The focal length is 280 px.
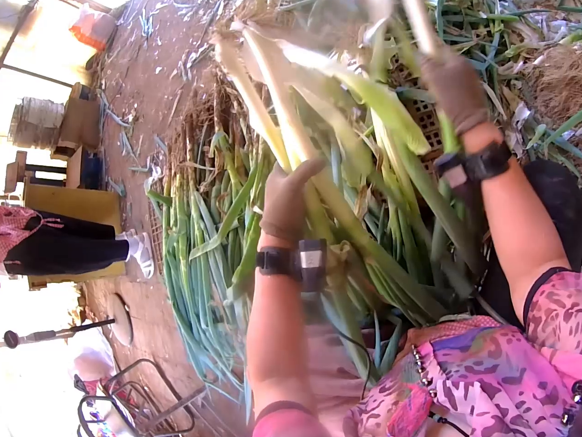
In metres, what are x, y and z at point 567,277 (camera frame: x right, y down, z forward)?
(0.289, 0.065, 0.186)

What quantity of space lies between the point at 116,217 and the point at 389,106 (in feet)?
6.39

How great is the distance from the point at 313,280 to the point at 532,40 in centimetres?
113.2

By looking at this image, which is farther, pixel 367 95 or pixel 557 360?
pixel 367 95

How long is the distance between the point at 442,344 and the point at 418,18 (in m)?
0.45

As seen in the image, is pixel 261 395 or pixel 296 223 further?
pixel 296 223

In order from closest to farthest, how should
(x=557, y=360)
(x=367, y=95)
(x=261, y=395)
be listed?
(x=557, y=360)
(x=367, y=95)
(x=261, y=395)

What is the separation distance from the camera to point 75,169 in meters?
1.87

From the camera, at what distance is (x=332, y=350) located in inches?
19.44

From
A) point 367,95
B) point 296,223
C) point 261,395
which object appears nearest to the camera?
point 367,95

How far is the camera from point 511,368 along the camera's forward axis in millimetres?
169

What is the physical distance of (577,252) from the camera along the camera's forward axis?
247 mm

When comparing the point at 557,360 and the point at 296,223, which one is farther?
the point at 296,223

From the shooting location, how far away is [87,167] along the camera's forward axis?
6.073 feet

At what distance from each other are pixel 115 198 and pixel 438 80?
204.9cm

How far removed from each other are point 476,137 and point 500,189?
67mm

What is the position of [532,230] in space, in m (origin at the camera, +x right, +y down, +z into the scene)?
(0.268, 0.015, 0.231)

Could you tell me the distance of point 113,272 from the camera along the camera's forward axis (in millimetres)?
1853

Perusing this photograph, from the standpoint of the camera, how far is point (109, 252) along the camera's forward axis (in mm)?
1450

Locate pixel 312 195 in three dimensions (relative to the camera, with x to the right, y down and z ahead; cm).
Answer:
(3.0, -3.2, 39.5)

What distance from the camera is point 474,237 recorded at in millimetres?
369

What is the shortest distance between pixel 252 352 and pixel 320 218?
0.21 metres

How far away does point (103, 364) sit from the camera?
1980 millimetres
